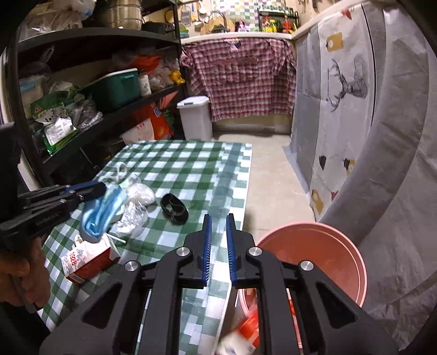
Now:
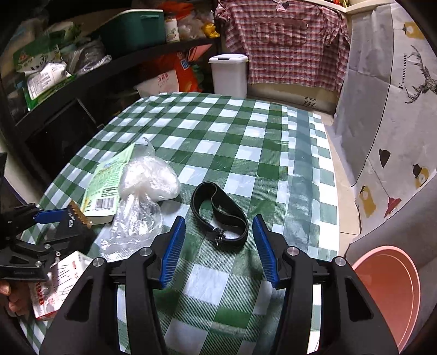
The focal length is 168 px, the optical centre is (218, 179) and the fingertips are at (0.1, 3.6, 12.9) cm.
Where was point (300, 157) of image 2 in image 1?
[224, 175]
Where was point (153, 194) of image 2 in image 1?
[142, 201]
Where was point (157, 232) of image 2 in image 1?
[145, 219]
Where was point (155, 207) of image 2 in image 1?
[143, 208]
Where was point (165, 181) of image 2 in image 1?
[148, 194]
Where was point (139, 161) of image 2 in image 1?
[134, 185]
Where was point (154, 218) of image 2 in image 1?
[144, 213]
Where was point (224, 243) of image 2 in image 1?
[175, 218]
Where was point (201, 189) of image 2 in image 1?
[165, 197]
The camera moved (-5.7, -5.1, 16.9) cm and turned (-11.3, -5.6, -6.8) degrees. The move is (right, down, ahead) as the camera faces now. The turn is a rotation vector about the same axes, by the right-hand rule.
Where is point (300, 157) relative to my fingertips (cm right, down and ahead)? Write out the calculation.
In image 1: (224, 175)
Lens distortion: too large to triangulate
Estimated depth ≈ 21.7 cm
Right of the camera ≈ 11.7 cm
Down from the camera ≈ -3.0 cm
Offset = (right, down, depth) - fingertips = (11.7, -3.0, 21.7) - (0.1, 3.6, 12.9) = (11.6, -6.6, 8.8) cm
Between the fingers? no
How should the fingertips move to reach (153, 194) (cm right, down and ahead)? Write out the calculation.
In image 1: (142, 201)
Lens distortion: small
With the camera's turn undone = (142, 201) rotated by (11.3, 5.6, 6.8) degrees = (161, 160)
Parallax in y = 160 - 194 = -34 px
Pixels from centre = 160 - 179 = -19 px
Depth = (focal length · move down - pixels from centre · move ahead) / parallax = (168 · (-5.1) - (-19) · 16.9) / (-34) = (-856.8 - (-321.1)) / (-34) = -535.7 / (-34) = 15.8 cm
Right of the camera ≈ -6.4 cm
Down from the camera ≈ 1.5 cm
Offset = (right, down, depth) - fingertips = (-6.4, 1.5, 15.8) - (0.1, 3.6, 12.9) = (-6.5, -2.1, 2.9) cm
Between the fingers? no
